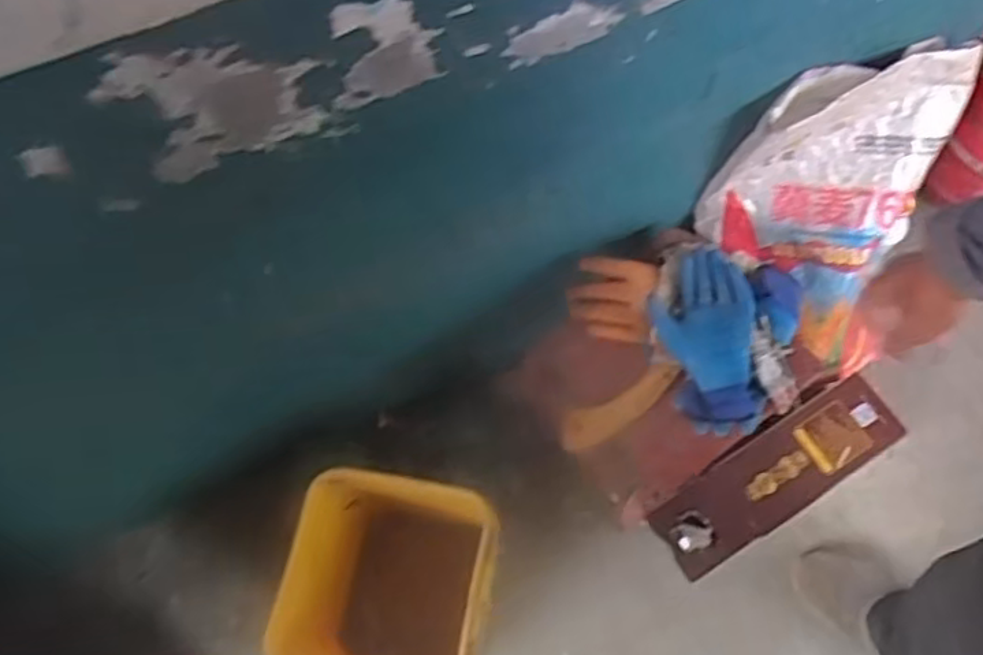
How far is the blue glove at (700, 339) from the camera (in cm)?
98.1
